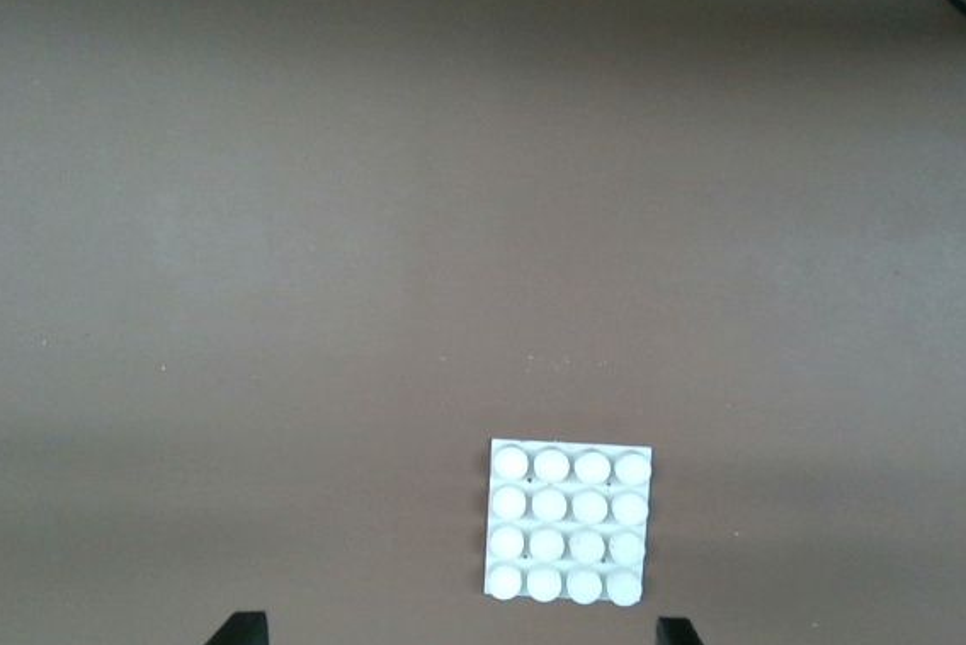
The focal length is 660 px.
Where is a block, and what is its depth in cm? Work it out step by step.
Position in the image: (568, 502)
Opposite edges: (489, 518), (647, 526)
Size in pixels = √((647 − 489)² + (526 − 518)²) = 158 px
True size ≈ 12.5 cm
Distance from the camera = focal length × true size ÷ size in pixels = 660 × 12.5 ÷ 158 = 52.2 cm
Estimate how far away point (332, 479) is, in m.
0.531
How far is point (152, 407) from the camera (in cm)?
52.8
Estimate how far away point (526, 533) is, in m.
0.526
